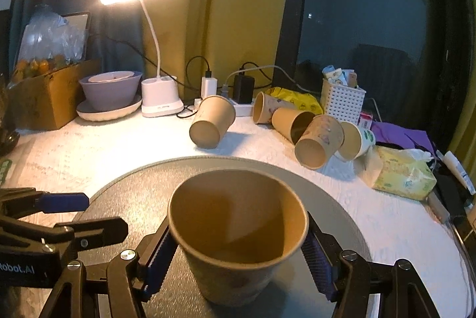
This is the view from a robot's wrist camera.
In the photo, the purple bowl at [110, 95] appears, relative to the tan paper cup at [214, 117], more to the left.
Moving the white basket at [341, 101] over to the purple bowl at [110, 95] requires a horizontal shift in the frame to the left.
